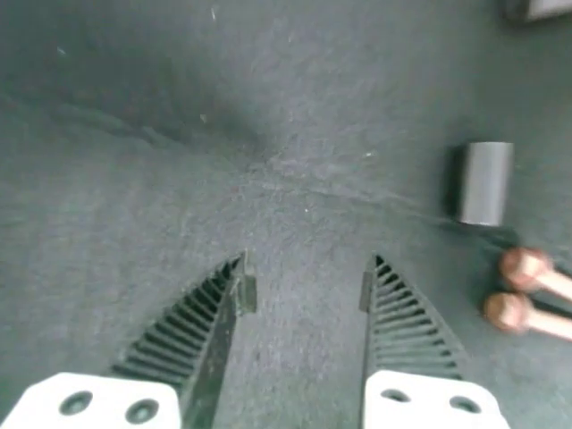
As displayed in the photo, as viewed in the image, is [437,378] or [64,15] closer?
[437,378]

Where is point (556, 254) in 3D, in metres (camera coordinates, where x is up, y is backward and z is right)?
(-0.020, -0.179, 0.122)

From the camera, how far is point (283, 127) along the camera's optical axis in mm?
166

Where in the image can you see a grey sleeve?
[484, 183]

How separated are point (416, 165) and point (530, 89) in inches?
2.25

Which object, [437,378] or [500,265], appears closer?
[437,378]

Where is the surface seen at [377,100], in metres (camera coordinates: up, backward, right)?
(0.045, -0.167, 0.041)

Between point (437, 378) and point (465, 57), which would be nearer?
point (437, 378)

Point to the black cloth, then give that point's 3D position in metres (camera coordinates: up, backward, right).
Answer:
(135, 134), at (0.030, -0.164, -0.057)

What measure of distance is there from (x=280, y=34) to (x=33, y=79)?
99mm

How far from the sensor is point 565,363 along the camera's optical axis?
0.18 m

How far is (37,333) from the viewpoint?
6.75 inches

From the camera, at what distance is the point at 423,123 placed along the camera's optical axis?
0.17 meters

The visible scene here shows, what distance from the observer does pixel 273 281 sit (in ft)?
0.57

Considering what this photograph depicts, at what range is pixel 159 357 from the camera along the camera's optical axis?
3.36 inches

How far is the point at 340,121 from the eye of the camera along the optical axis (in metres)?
0.17

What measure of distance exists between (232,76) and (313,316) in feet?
0.35

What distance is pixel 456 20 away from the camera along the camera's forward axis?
166 mm

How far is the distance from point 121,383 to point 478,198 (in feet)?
0.47
